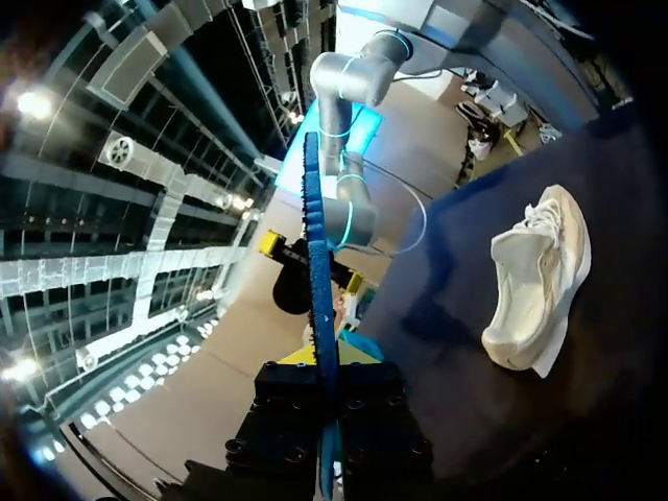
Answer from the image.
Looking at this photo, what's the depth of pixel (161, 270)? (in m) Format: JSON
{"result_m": 4.568}

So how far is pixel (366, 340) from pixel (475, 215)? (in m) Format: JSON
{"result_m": 0.547}

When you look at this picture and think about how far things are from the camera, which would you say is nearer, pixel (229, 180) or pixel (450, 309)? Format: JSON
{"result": "pixel (450, 309)"}

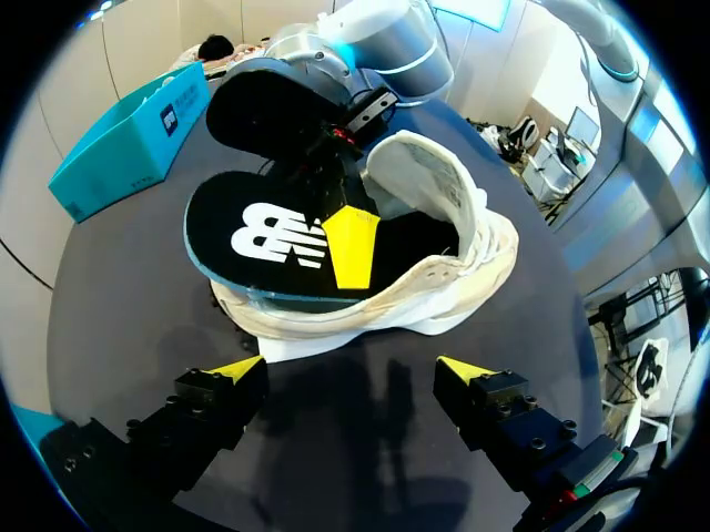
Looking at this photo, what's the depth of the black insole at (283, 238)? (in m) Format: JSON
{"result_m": 0.101}

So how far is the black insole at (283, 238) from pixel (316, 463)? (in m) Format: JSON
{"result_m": 0.183}

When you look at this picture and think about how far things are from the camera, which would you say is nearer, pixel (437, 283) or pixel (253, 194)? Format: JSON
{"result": "pixel (253, 194)"}

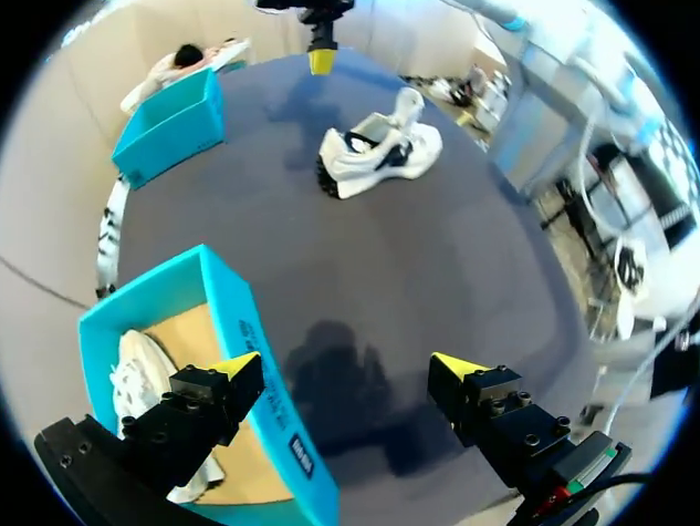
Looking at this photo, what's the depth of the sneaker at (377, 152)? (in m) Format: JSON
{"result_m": 0.356}

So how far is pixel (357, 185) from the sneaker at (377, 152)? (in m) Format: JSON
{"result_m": 0.073}

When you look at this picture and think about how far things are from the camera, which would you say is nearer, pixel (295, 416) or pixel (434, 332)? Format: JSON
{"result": "pixel (295, 416)"}

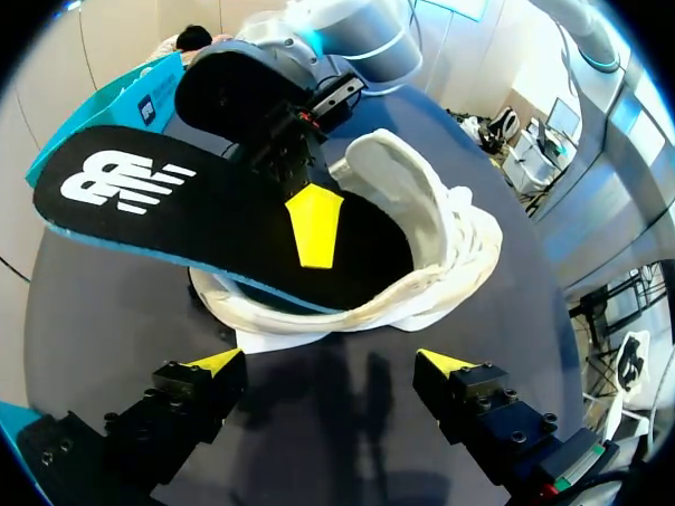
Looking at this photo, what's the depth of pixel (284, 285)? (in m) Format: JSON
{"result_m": 0.100}

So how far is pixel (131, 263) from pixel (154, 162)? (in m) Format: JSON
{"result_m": 0.222}

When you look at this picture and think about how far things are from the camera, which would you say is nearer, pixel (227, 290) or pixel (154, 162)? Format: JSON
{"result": "pixel (154, 162)"}

